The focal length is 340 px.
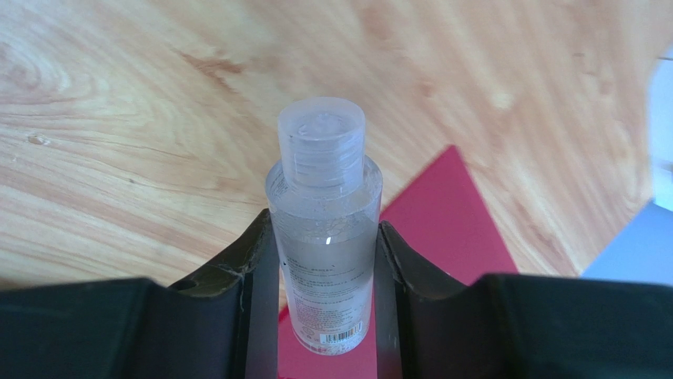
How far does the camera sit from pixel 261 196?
0.171 meters

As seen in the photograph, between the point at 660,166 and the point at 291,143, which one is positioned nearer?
the point at 291,143

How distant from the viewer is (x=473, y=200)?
253 millimetres

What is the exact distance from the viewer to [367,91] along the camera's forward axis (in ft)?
0.562

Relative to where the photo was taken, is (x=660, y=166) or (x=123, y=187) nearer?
(x=123, y=187)

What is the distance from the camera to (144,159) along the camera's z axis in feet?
0.456

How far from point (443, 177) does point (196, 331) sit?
0.202 meters

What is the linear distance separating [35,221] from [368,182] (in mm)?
130

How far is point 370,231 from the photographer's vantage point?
122 mm

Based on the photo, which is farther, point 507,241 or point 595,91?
point 507,241

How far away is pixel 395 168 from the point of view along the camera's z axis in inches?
8.00

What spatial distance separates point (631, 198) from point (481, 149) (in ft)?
0.979

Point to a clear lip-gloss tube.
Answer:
(322,162)

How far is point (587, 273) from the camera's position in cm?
43.5

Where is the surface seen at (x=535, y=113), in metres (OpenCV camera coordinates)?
(0.145, -0.053, 0.240)

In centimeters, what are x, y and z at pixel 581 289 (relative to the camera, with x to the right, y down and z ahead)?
(2.5, 1.0, 3.4)

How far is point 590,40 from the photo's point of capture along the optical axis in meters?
0.230

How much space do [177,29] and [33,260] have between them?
111 mm
